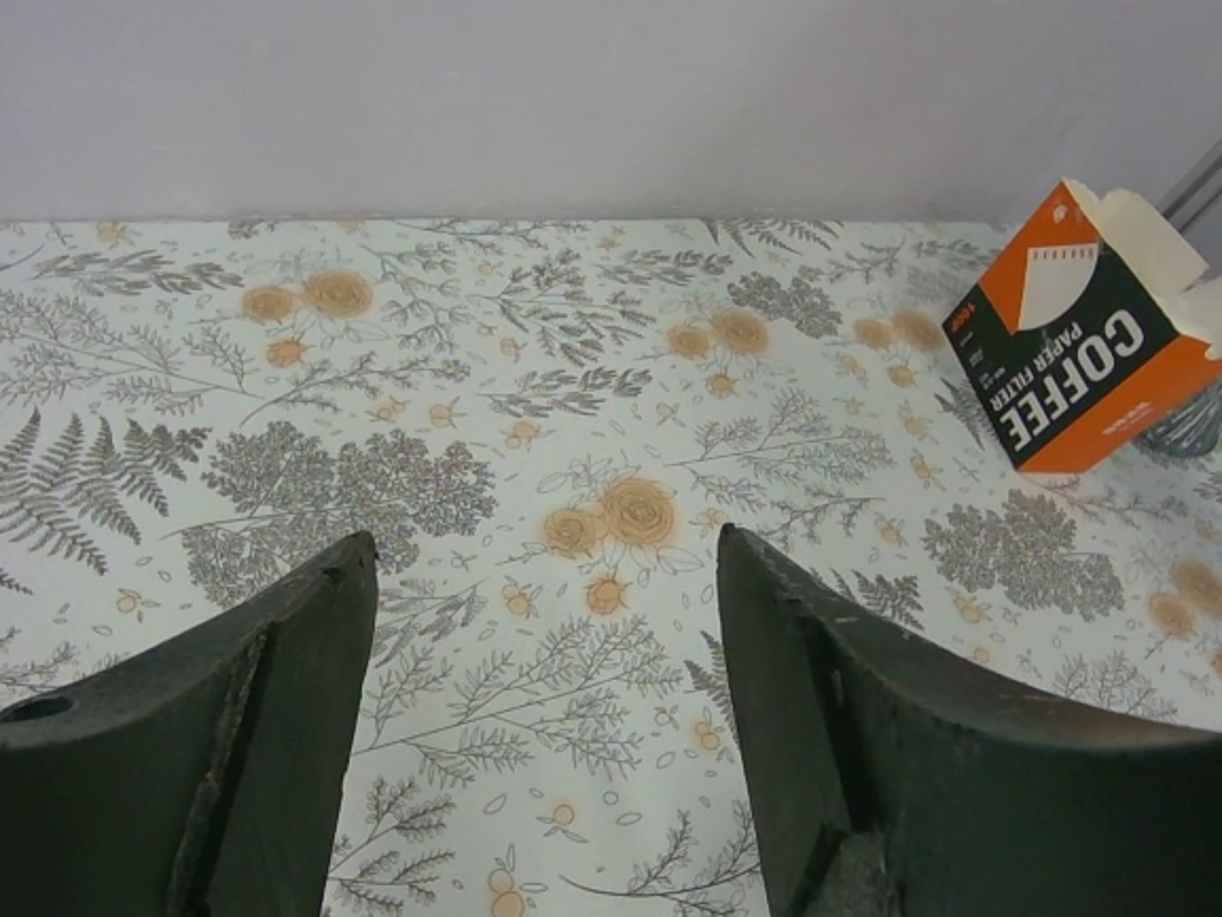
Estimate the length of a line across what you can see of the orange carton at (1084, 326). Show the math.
Real span ≈ 14.2 cm
Opposite edges: (1017, 236), (1153, 420)
Span in the image = √((1153 − 1017)² + (420 − 236)²) = 229 px
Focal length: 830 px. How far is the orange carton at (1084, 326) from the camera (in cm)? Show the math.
Distance from the camera = focal length × real span / span in the image = 830 × 14.2 / 229 = 51.5 cm
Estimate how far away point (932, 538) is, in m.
0.486
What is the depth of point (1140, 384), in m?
0.465
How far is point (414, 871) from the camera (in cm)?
32.6
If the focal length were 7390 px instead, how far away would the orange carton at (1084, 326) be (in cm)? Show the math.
Distance from the camera = focal length × real span / span in the image = 7390 × 14.2 / 229 = 458.2 cm
